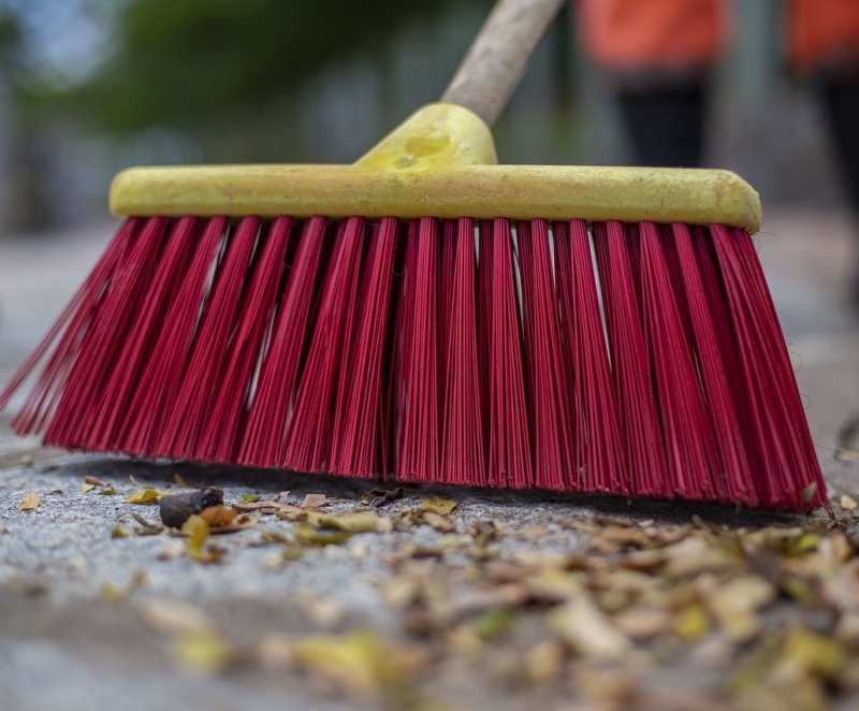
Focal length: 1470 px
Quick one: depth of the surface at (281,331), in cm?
65.2 cm
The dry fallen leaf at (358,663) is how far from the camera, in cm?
44.6 cm
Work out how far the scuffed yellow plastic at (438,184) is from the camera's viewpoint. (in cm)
64.3 cm
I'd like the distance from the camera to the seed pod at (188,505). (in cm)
57.4 cm
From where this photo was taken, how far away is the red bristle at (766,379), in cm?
59.6 cm
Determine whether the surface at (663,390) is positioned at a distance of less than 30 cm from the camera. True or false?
false
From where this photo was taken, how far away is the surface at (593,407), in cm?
60.6 cm
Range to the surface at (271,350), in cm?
65.6 cm
